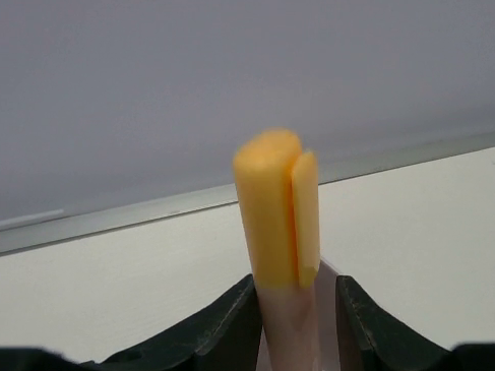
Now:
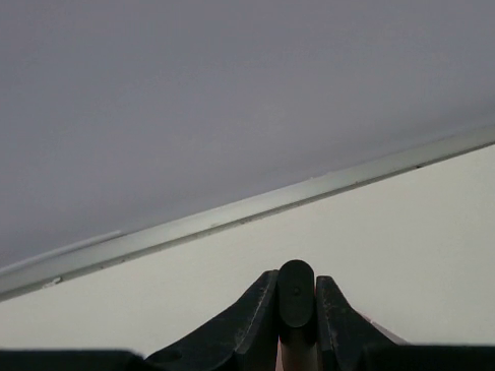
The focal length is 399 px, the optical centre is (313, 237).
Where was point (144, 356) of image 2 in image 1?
[71, 354]
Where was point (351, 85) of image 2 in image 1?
[336, 58]
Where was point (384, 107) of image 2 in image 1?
[371, 92]
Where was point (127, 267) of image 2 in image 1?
[65, 251]
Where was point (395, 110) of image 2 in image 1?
[383, 99]
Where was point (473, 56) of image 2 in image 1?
[466, 44]
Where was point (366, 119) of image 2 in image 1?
[351, 105]
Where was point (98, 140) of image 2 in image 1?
[37, 82]
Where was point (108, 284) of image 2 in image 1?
[38, 267]
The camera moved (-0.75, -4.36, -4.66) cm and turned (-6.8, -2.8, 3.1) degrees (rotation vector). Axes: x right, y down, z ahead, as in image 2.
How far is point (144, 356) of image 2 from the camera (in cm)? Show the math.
In image 1: (71, 354)
Lens distortion: small
With the camera's turn undone = (71, 354) rotated by (6.8, 2.8, -3.1) degrees = (108, 313)
Shift in y = 313 - 356 = -43 px
Pixels from centre = 313 - 237 = 76 px
Depth = (focal length * move down - pixels from centre * move ahead) / shift = (399 * (-4.36) - 76 * (-4.66)) / (-43) = (-1739.64 - (-354.16)) / (-43) = -1385.48 / (-43) = 32.2 cm
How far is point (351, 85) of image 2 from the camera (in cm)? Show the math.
In image 1: (336, 58)
Lens distortion: small
With the camera's turn undone = (336, 58) rotated by (6.8, 2.8, -3.1) degrees = (346, -5)
Shift in y = -5 - 85 = -90 px
Pixels from centre = -5 - 237 = -242 px
Depth = (focal length * move down - pixels from centre * move ahead) / shift = (399 * (-4.36) - (-242) * (-4.66)) / (-90) = (-1739.64 - 1127.72) / (-90) = -2867.36 / (-90) = 31.9 cm
